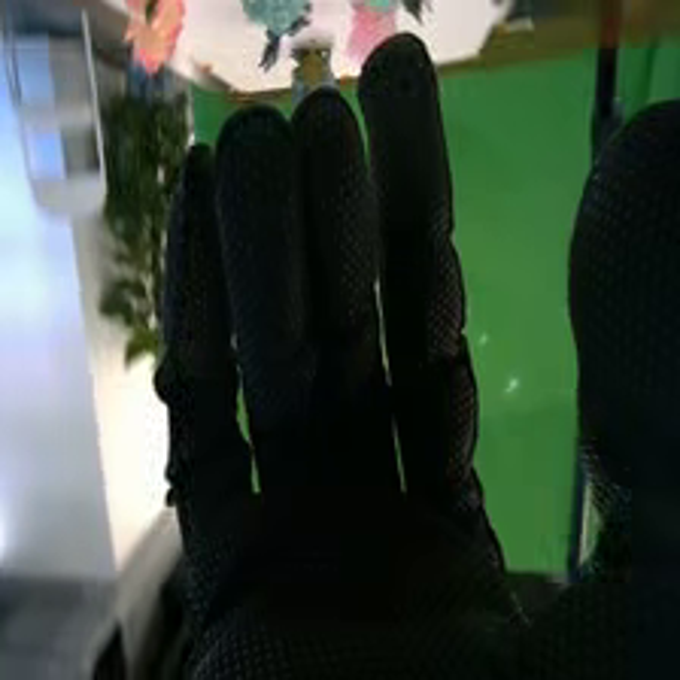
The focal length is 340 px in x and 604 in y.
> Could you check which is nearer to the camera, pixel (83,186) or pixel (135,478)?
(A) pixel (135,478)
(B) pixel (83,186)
B
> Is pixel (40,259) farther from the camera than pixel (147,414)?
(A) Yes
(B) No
B
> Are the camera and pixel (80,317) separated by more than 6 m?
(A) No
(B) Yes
A
